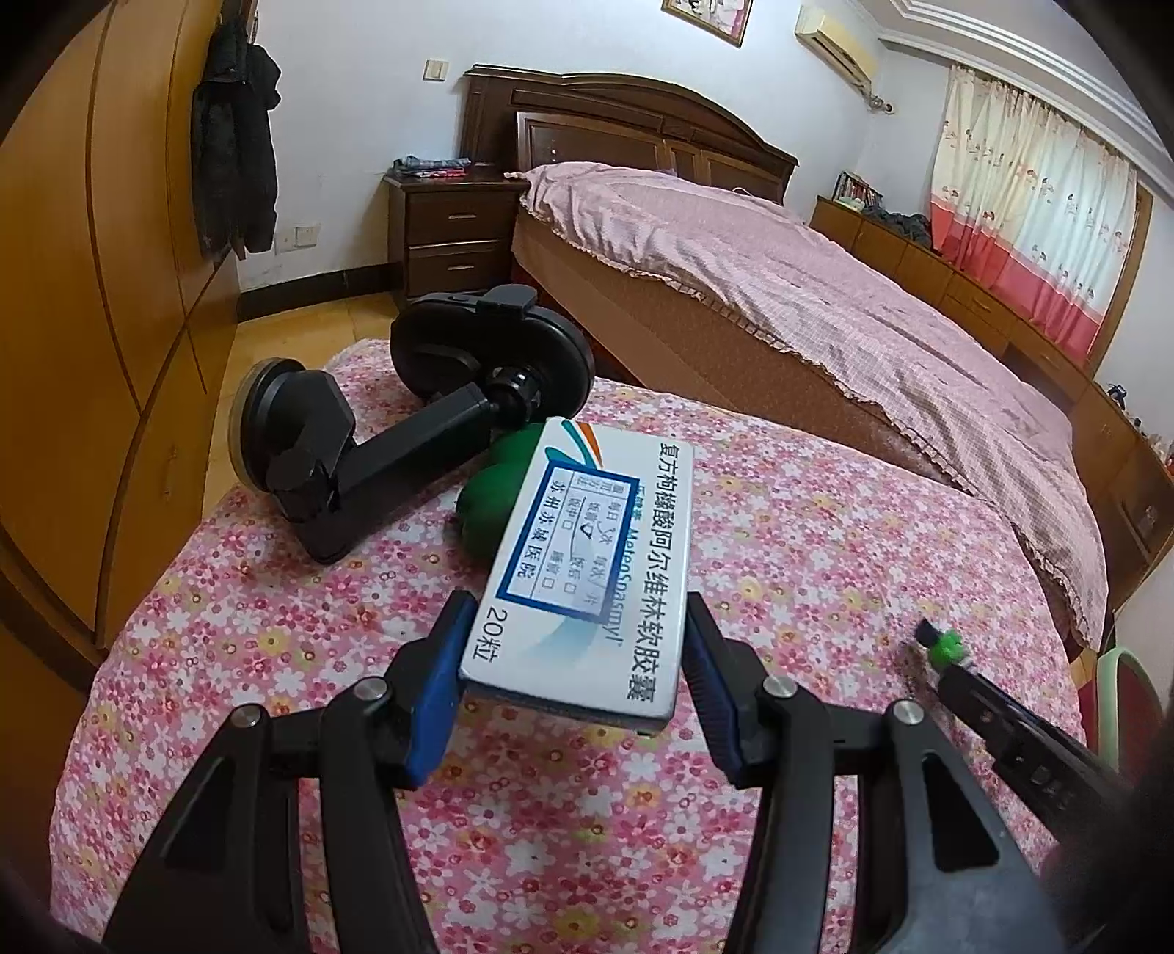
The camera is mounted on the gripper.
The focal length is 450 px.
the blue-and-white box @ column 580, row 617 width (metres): 0.048
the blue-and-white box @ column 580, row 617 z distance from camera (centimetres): 10.2
